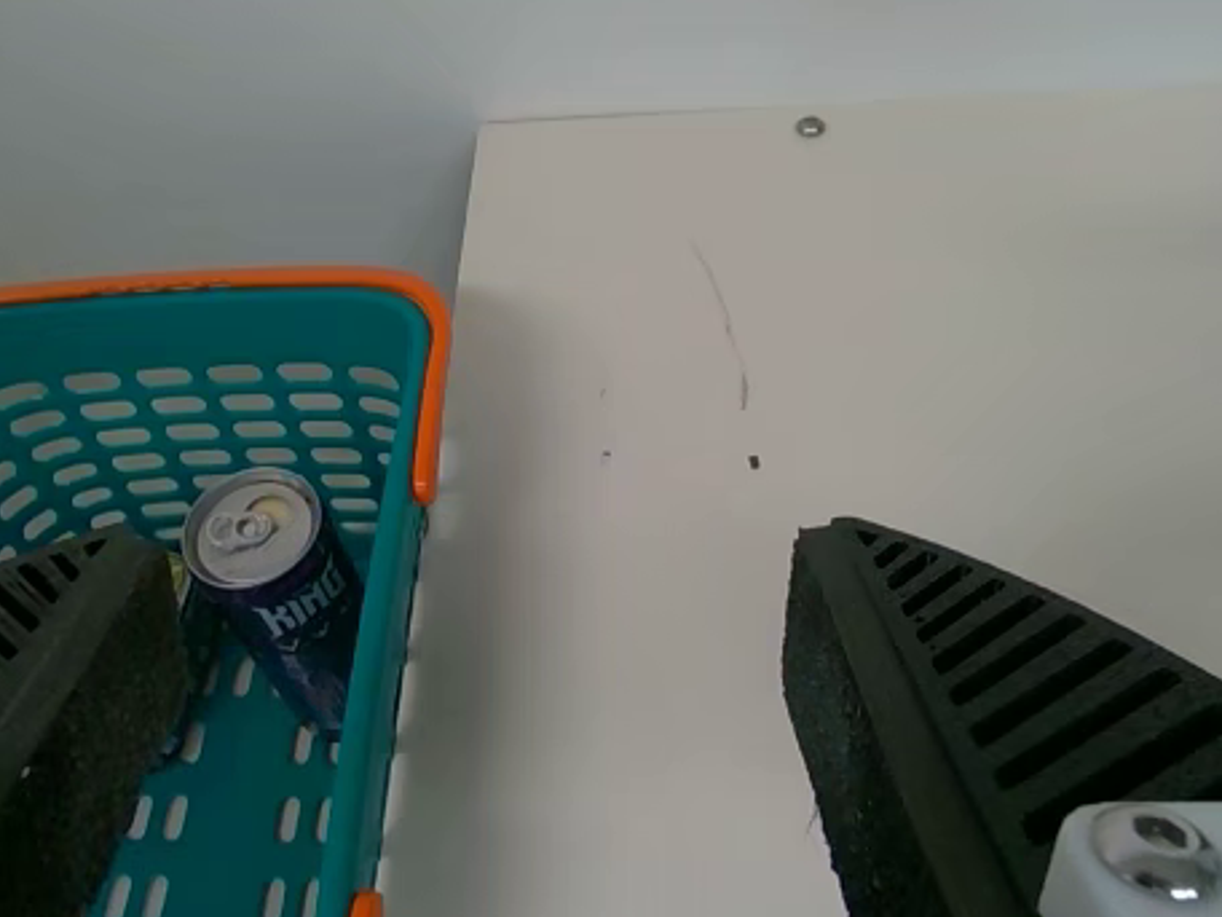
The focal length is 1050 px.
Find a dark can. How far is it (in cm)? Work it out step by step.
Location: (263, 553)
Edge pixels: (240, 635), (346, 557)
Apparent size = √((346 - 240)² + (635 - 557)²) = 132 px
Physical size ≈ 5.1 cm
Distance = focal length · physical size / apparent size = 1050 · 5.1 / 132 = 40.6 cm
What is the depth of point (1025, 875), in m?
0.073
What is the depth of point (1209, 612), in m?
0.355
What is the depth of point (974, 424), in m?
0.409
